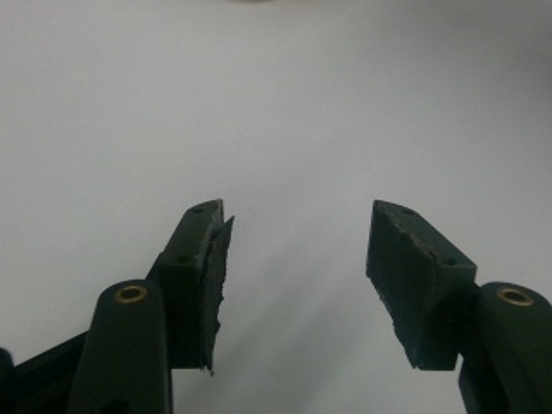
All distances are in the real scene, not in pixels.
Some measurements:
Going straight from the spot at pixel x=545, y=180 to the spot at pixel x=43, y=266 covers 26.6cm.
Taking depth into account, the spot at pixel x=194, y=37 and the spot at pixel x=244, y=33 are 3.5cm apart.
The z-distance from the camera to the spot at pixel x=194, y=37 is 25.9cm.
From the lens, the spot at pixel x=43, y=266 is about 16.9cm away.
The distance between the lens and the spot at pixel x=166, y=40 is 25.5cm.
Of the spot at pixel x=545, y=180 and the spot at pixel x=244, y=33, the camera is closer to the spot at pixel x=545, y=180.
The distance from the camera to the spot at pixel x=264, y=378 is 15.2cm.
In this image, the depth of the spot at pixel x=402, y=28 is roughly 27.8cm.
